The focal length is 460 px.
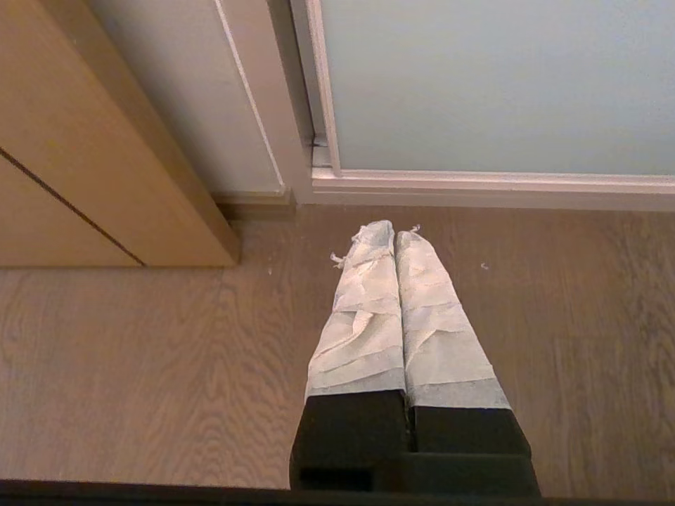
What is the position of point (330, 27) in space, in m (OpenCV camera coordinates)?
(-0.007, -0.247, 0.498)

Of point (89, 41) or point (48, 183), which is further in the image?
point (48, 183)

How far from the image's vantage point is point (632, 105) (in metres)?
0.59

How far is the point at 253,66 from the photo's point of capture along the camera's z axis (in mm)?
523

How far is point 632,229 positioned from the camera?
30.56 inches

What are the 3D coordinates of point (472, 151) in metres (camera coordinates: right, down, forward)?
(0.212, -0.159, 0.708)

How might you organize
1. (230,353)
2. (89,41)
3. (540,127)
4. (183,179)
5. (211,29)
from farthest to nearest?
(230,353) > (540,127) > (183,179) > (211,29) > (89,41)

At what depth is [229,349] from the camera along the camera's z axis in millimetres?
740

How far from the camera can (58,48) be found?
0.35 meters

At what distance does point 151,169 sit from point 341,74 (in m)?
0.25

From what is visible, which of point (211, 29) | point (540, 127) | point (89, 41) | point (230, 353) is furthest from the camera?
point (230, 353)

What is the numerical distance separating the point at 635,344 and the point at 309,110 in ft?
2.05

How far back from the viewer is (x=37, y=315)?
0.78 m

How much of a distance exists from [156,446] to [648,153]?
880mm

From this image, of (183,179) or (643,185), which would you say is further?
(643,185)

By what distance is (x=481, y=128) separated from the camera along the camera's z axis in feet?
2.13

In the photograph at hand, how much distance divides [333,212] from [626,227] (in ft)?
1.69

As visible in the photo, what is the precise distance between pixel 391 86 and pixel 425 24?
9.8cm

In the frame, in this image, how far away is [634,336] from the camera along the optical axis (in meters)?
0.70

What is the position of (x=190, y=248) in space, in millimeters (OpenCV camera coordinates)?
(-224, -7, 702)

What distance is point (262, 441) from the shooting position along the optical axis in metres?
0.68

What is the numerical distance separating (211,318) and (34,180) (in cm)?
33.5

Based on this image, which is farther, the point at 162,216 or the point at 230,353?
the point at 230,353
